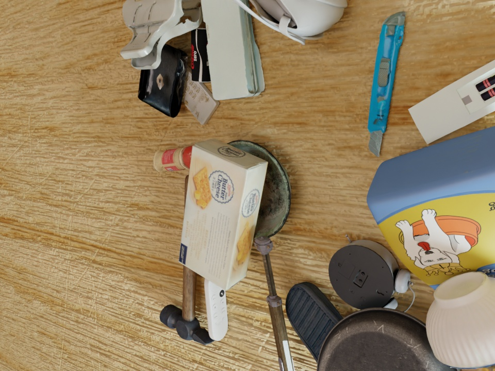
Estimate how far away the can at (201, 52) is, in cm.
73.7
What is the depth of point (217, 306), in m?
0.84
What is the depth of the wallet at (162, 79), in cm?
78.5
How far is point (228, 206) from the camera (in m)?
0.69
